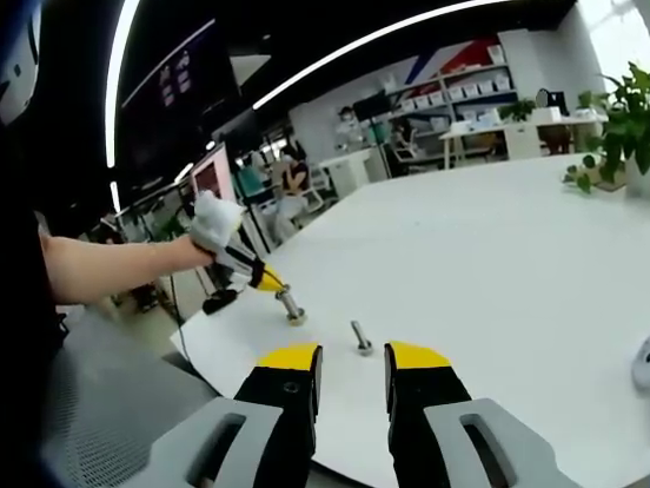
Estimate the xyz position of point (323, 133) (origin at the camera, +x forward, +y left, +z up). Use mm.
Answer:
(6016, 77, 2845)

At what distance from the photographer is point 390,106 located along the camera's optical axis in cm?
368.1

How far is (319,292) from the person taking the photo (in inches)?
20.40

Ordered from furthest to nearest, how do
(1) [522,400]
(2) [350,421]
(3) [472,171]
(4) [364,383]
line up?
(3) [472,171] → (4) [364,383] → (2) [350,421] → (1) [522,400]

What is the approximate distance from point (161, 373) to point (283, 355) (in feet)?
1.177

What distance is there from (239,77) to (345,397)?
12.702 ft

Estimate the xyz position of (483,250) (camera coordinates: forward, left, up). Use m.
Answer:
(0.415, -0.307, -0.016)

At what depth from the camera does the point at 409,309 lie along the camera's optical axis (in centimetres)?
36.8

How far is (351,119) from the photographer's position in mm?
5164

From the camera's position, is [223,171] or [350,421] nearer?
[350,421]

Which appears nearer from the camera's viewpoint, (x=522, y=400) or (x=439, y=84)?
(x=522, y=400)

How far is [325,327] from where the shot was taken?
409mm

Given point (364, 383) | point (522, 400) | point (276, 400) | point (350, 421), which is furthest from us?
point (364, 383)

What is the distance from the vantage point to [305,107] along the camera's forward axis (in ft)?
19.717

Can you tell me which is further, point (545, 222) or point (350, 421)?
point (545, 222)

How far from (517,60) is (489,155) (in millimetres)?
2369

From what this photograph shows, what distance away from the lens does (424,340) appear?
30.0 centimetres

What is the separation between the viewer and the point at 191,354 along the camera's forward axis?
457 millimetres

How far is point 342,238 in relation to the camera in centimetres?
74.7

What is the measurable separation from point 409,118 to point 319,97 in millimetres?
2435

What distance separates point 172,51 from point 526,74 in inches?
221.66

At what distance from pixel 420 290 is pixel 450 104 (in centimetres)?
547.4

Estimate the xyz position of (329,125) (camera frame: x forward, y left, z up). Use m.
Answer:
(5.852, -0.070, 3.011)
